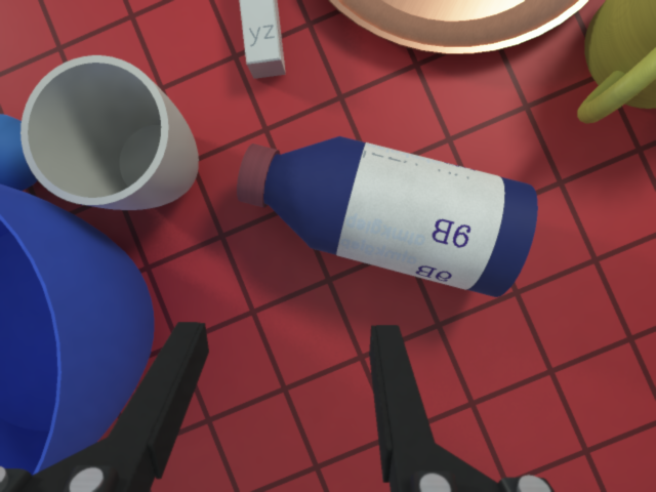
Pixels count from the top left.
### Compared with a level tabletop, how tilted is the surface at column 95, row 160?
~79°

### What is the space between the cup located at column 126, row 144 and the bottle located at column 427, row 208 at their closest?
~0.026 meters

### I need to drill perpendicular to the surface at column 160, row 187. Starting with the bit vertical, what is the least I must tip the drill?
~88°

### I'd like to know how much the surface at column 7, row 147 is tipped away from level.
~49°

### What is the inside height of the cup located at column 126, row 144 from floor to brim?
~0.062 meters

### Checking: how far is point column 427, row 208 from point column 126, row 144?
~0.173 meters

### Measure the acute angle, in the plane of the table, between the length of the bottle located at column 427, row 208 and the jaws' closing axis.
~14°

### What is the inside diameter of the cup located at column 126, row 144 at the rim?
~0.058 meters

